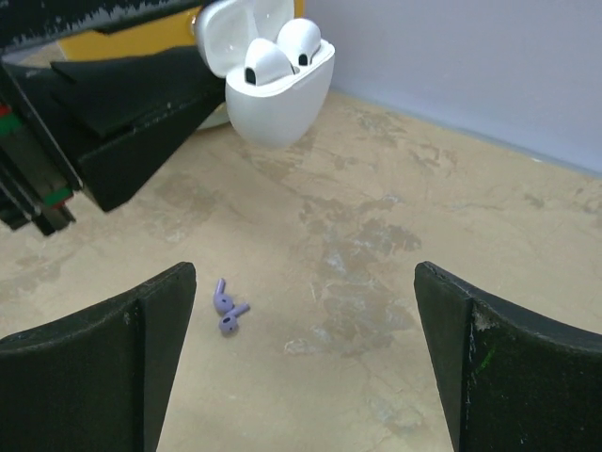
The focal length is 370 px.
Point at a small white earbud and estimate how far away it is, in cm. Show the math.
Location: (299, 37)
Endpoints: (281, 30), (317, 51)
Size in pixels = sqrt((317 - 281)**2 + (51 - 30)**2) = 42 px
Physical size ~ 1.4 cm
Depth = focal length * physical size / size in pixels = 370 * 1.4 / 42 = 12.3 cm
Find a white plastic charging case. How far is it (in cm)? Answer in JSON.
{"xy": [273, 113], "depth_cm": 12.0}
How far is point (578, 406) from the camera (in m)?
0.062
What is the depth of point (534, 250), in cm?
36.9
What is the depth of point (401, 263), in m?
0.358
